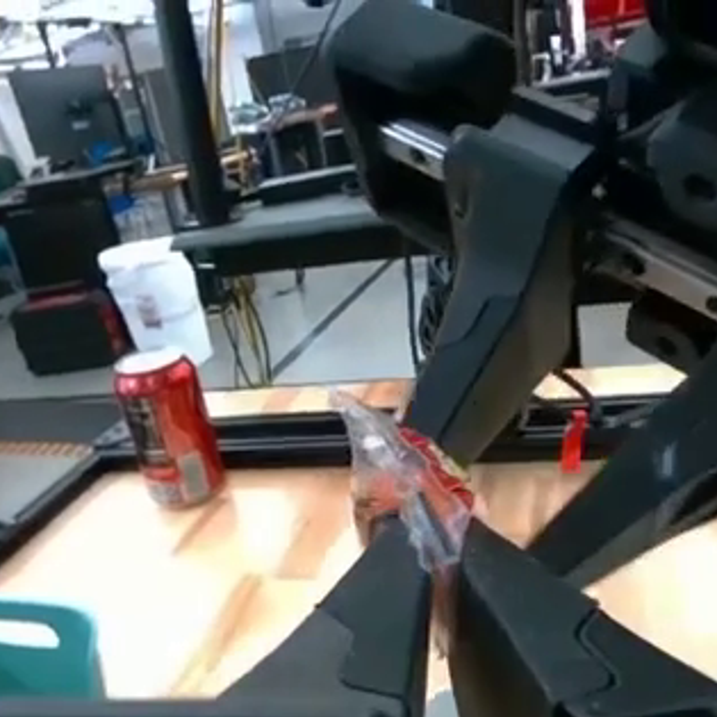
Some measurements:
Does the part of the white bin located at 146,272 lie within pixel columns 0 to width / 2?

Yes.

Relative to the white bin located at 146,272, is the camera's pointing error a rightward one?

Yes.

